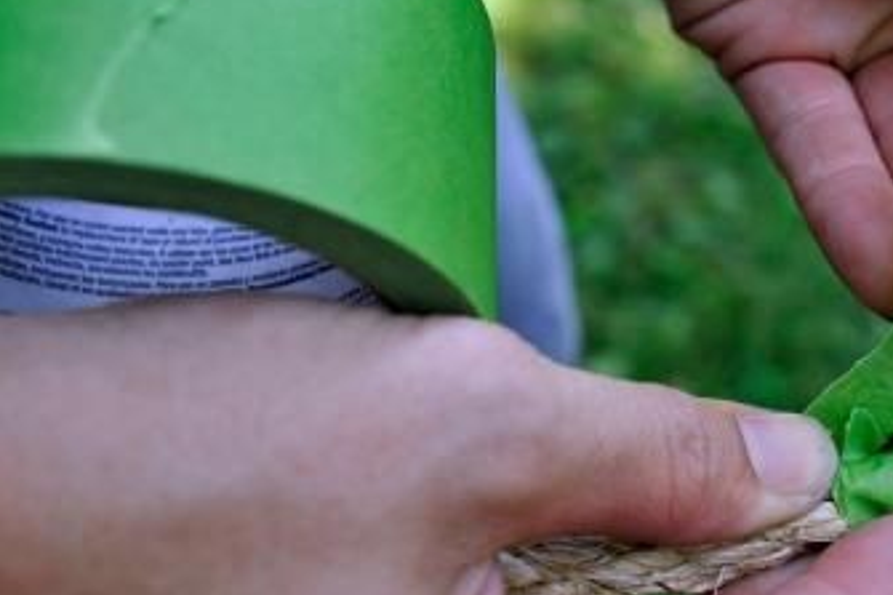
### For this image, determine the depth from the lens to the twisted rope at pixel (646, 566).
0.370 m

